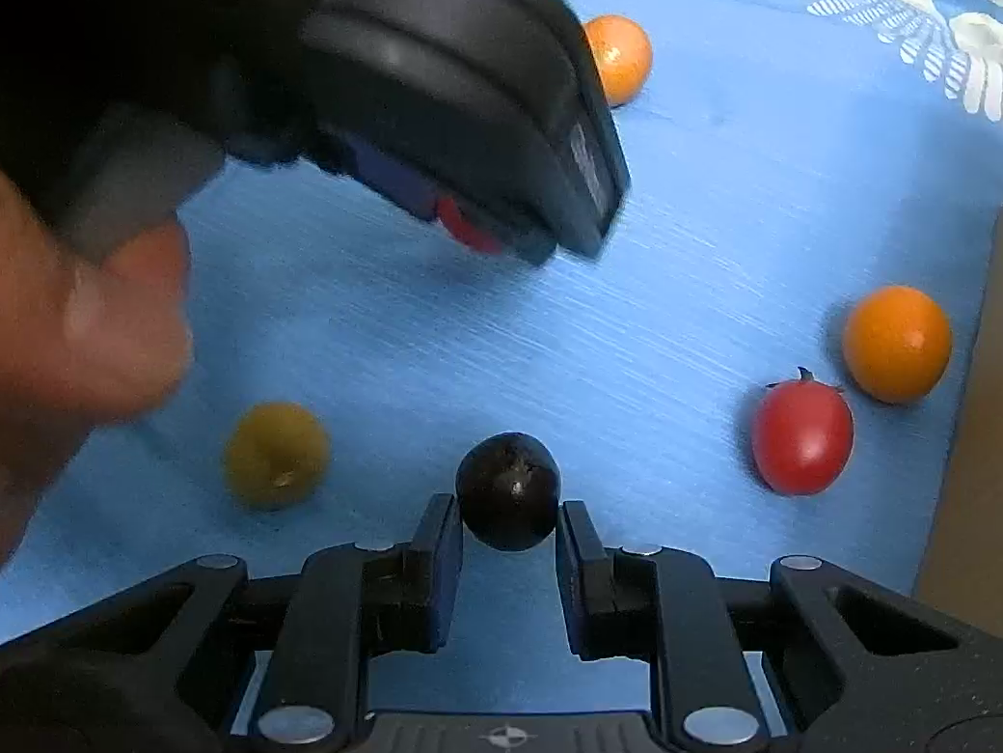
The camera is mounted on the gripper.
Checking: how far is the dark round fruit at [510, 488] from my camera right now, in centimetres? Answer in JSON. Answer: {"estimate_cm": 13.8}
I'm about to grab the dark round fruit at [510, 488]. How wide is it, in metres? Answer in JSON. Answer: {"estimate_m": 0.021}
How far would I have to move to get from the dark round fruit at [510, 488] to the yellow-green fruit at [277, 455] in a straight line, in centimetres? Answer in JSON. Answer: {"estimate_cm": 7.2}
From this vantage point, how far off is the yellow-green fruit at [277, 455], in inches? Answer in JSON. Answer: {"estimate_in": 7.0}
